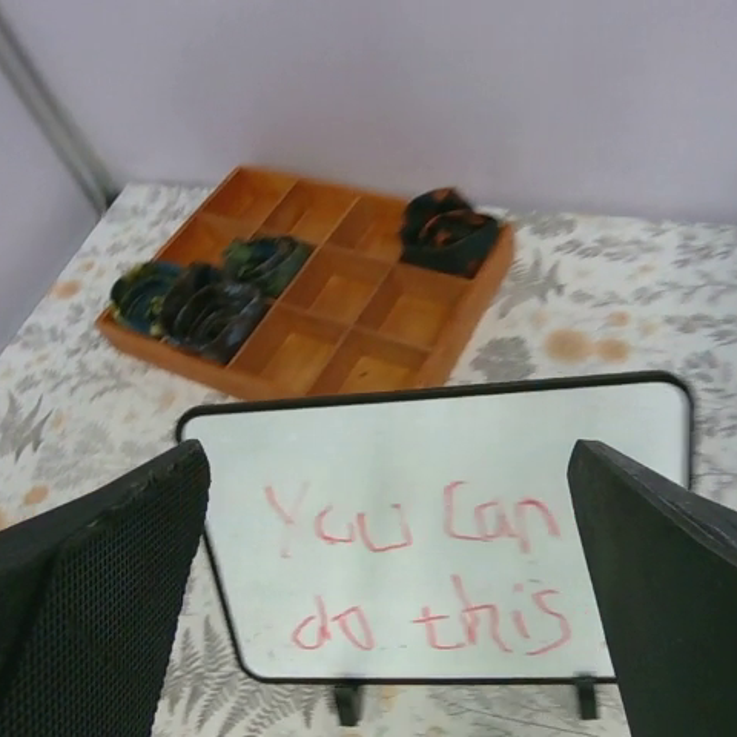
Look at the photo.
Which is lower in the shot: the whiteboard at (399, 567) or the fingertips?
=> the whiteboard at (399, 567)
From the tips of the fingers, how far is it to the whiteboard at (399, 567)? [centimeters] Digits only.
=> 28.1
